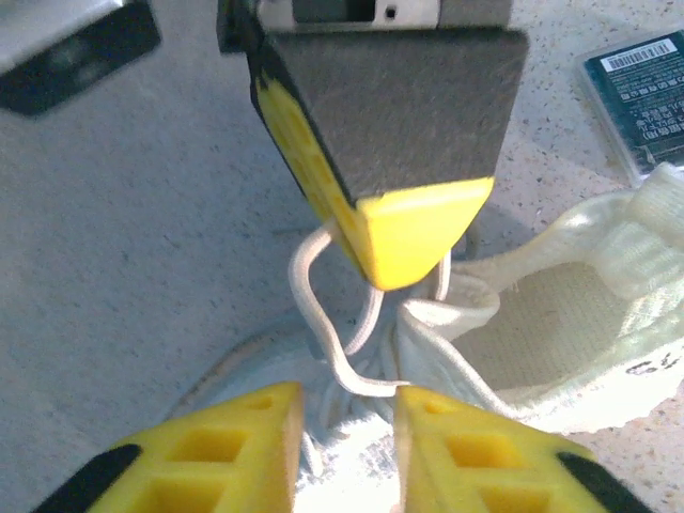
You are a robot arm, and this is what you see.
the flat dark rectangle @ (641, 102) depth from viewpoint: 21.2 centimetres
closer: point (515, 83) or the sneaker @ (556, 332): Point (515, 83)
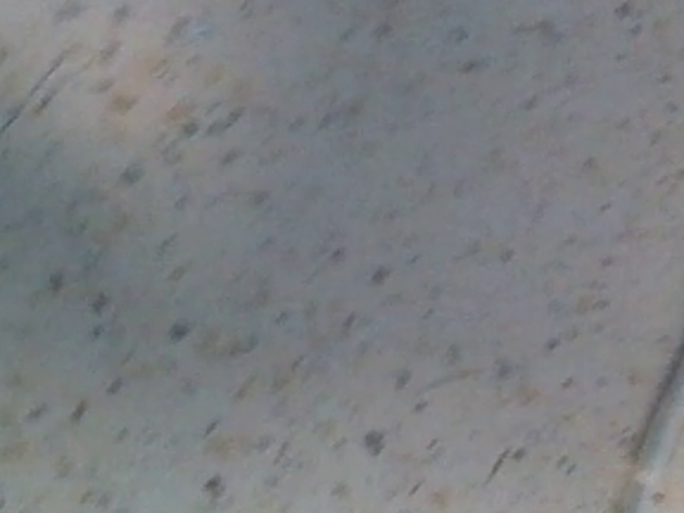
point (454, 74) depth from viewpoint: 16.2 centimetres
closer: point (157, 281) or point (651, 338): Point (157, 281)
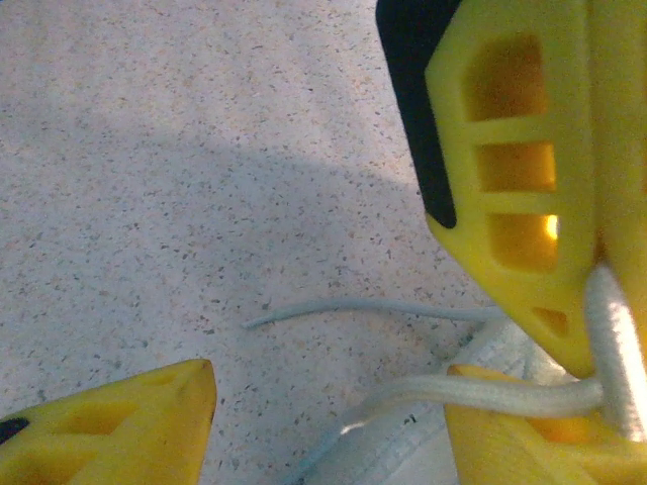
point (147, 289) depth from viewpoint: 22.0 centimetres
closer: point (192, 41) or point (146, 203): Point (146, 203)
